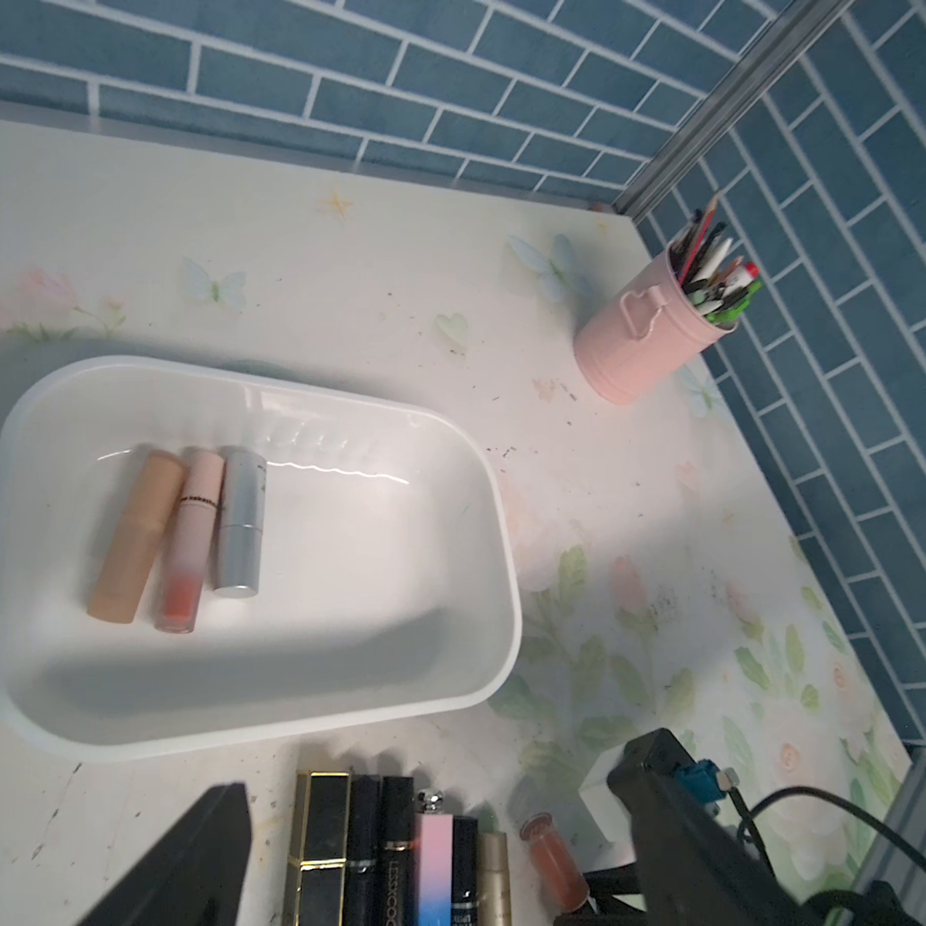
> Relative to the pale pink tube at (186, 564), is the gripper on the right or the left in this photo?
right
> From the pale pink tube at (186, 564), in which camera directions and by how much does the tan tube at (160, 480) lie? Left/right, up/down, forward/back please. [cm]
1.7 centimetres left, 4.0 centimetres up, 0.7 centimetres forward
